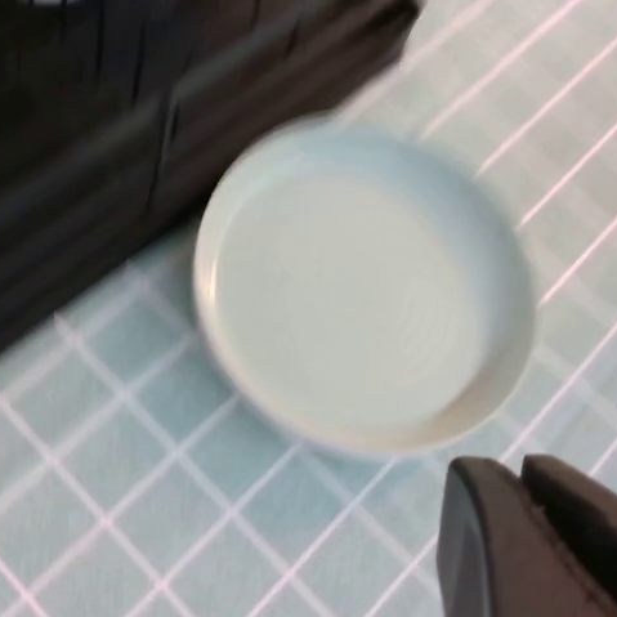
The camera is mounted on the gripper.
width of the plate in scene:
7 inches.
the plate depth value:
17 inches.
